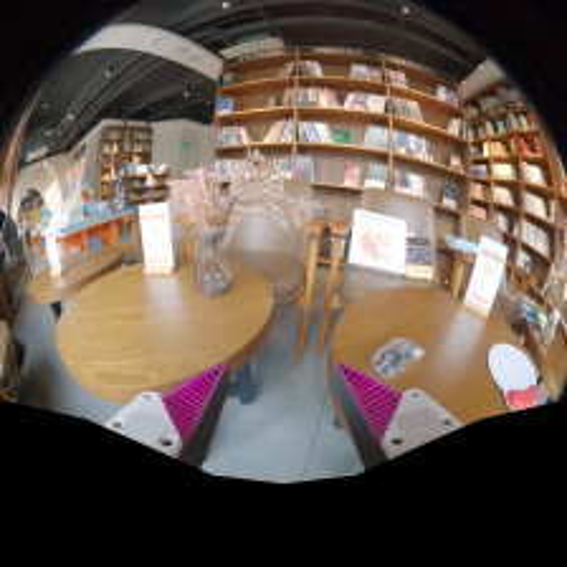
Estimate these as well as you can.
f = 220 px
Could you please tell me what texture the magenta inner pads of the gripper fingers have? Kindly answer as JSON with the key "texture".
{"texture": "ridged"}
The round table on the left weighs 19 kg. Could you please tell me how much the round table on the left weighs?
19 kg
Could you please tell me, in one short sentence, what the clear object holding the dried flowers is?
It is a glass vase.
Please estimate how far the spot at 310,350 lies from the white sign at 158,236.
~945 millimeters
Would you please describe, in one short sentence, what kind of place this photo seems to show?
It looks like a bookshop or library with a seating area.
